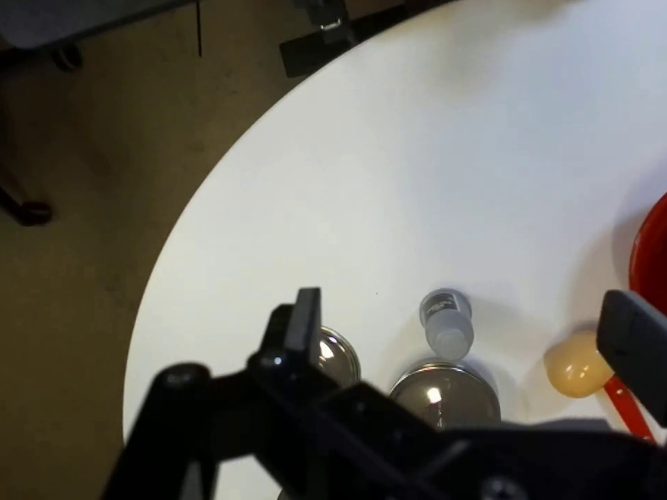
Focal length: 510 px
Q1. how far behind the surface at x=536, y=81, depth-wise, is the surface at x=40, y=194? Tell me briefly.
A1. Estimated 37.6 inches.

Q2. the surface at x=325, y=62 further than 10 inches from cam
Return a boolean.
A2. true

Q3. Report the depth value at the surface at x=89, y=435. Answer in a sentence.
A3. I'd estimate 58.9 inches.

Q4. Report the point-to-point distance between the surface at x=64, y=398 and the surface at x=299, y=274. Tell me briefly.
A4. Somewhere around 51.4 inches.

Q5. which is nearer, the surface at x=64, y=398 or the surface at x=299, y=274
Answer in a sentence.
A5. I'd say the surface at x=299, y=274.

